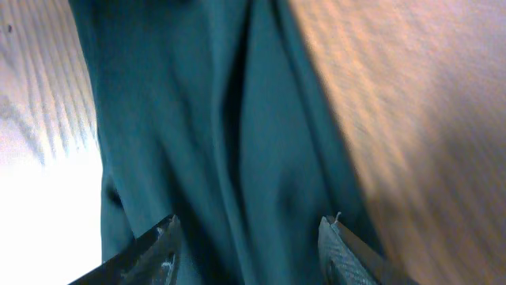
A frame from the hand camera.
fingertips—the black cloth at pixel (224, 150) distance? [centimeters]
8.5 cm.
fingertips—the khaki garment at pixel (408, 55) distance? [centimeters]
16.5 cm.
